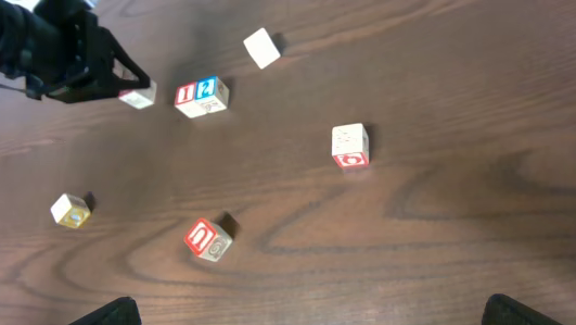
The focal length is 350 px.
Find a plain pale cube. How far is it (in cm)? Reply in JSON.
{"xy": [261, 49], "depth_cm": 43.1}
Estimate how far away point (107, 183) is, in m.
0.482
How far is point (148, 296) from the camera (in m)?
0.393
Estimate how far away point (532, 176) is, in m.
0.289
